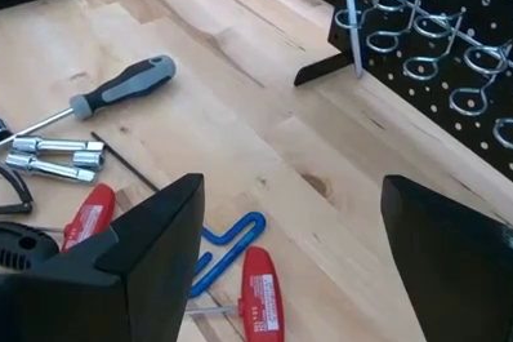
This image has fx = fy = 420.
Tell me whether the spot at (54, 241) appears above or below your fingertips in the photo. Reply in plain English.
In the photo, the spot at (54, 241) is below the fingertips.

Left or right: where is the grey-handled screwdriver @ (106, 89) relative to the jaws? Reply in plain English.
The side of the gripper that the grey-handled screwdriver @ (106, 89) is on is the left.

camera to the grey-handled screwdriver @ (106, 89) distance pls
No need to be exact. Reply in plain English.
From the lens, the grey-handled screwdriver @ (106, 89) is about 0.38 m away.

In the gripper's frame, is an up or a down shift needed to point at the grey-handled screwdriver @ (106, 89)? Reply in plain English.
For pointing at the grey-handled screwdriver @ (106, 89), the required vertical shift in the gripper frame is down.

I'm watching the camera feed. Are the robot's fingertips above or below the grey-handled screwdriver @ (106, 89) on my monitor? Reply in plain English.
In the photo, the robot's fingertips are below the grey-handled screwdriver @ (106, 89).

